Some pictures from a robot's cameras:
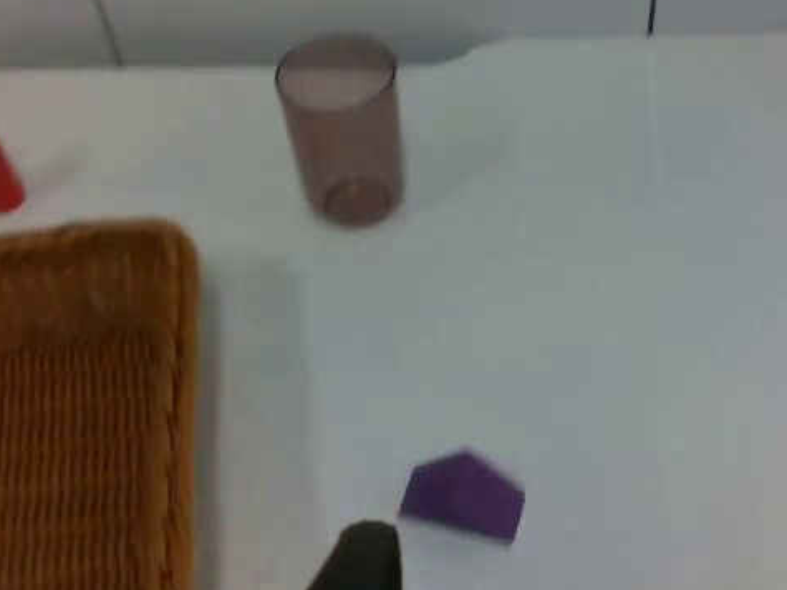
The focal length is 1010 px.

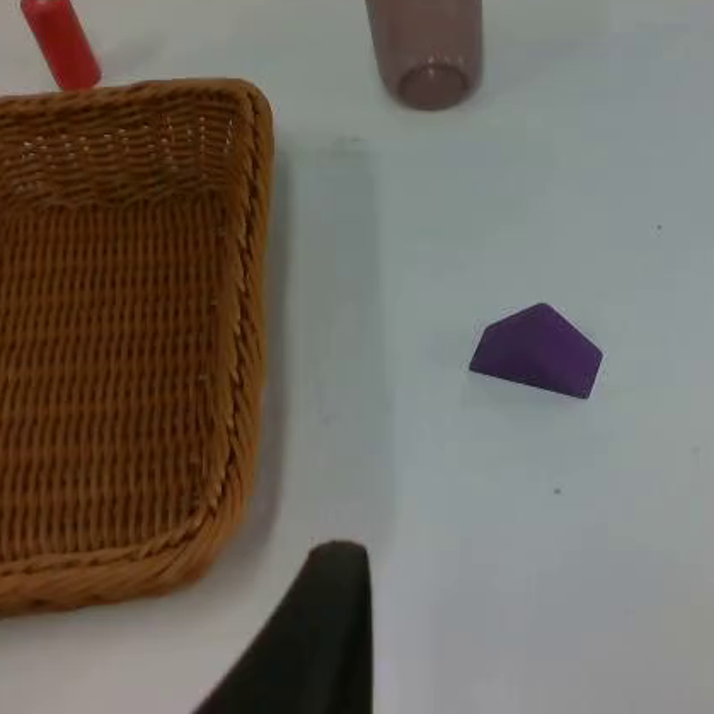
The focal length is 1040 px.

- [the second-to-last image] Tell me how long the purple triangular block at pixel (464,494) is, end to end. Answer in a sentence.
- I'd put the purple triangular block at pixel (464,494) at 2.2 in.
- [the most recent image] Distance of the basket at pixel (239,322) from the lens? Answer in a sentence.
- It's roughly 17.6 in from the lens.
